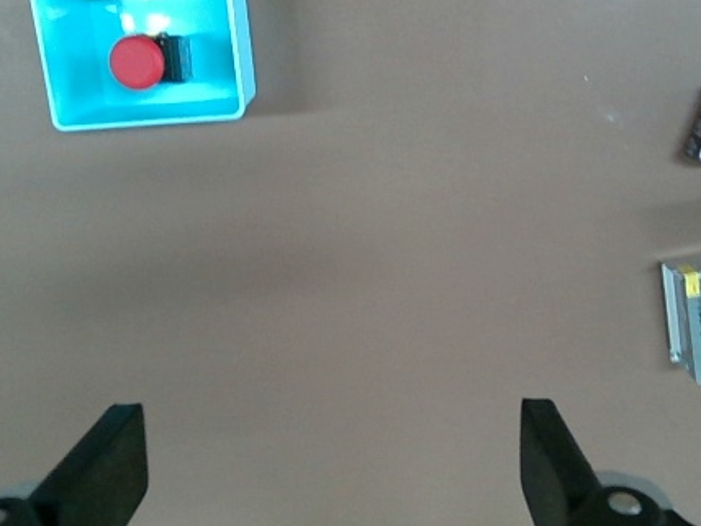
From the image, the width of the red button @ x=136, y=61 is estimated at four centimetres.
